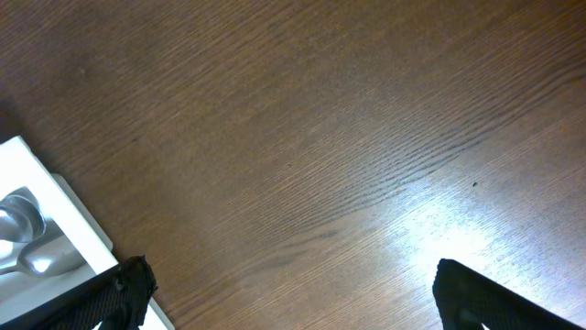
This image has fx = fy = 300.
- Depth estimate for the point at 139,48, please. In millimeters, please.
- 238 millimeters.
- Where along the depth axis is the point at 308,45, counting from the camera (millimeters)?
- 246 millimeters.
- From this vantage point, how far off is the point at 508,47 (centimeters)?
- 25.8 centimeters.
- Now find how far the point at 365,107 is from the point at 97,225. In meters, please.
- 0.259 meters.
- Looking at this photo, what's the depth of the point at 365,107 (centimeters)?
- 26.0 centimeters.
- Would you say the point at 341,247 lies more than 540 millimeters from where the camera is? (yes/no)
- No.
